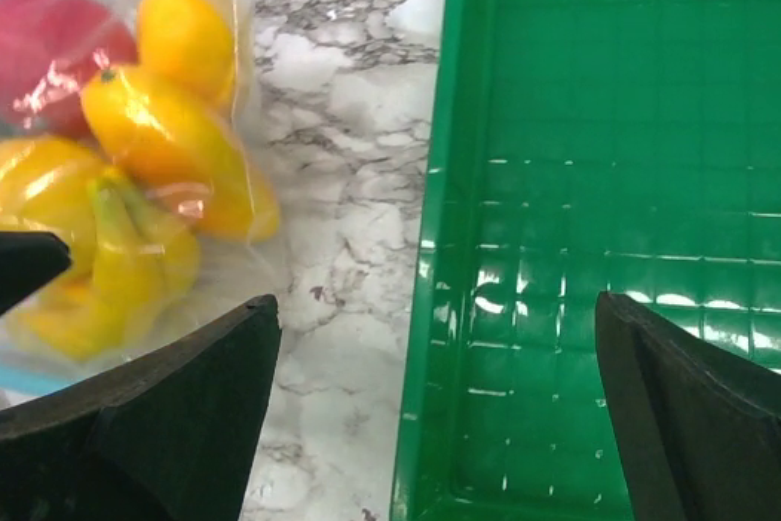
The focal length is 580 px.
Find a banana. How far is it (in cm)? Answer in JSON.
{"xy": [92, 322], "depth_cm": 29.0}
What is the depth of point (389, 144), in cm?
38.1
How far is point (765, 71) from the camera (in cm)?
34.5
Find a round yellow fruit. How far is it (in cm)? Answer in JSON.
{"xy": [184, 37], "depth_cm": 29.9}
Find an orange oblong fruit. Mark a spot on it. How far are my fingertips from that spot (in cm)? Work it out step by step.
Where the fingertips would meet: at (438, 310), depth ≈ 14.9 cm
Orange oblong fruit: at (152, 125), depth ≈ 27.6 cm
Forward = object depth - fingertip depth = 27.6 - 14.9 = 12.7 cm
Right of the fingertips ≈ -14.2 cm
Down from the fingertips ≈ -7.2 cm
Total distance = sqrt(forward^2 + right^2 + down^2) = sqrt(12.7^2 + (-14.2)^2 + (-7.2)^2) = 20.4 cm
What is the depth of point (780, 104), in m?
0.339
